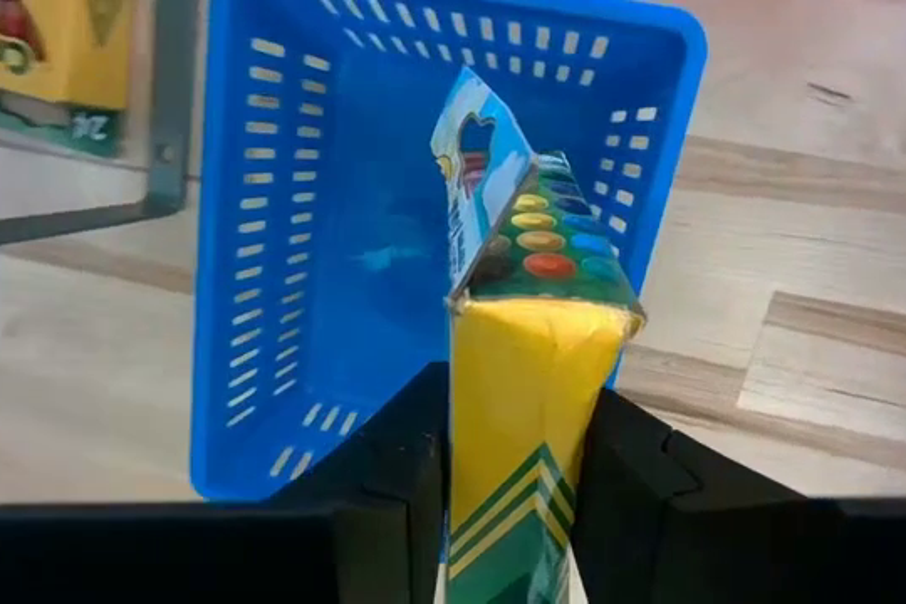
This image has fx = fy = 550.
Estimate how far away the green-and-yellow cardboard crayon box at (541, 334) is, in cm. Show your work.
Actual size: about 2.4 cm
Opposite edges: (452, 337), (636, 331)
Size in the image = sqrt((636 - 452)^2 + (337 - 331)^2) = 184 px
Distance = focal length * actual size / size in the image = 550 * 2.4 / 184 = 7.2 cm
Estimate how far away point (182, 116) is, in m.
0.195
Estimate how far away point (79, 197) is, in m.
0.211
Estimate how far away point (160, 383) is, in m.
0.229
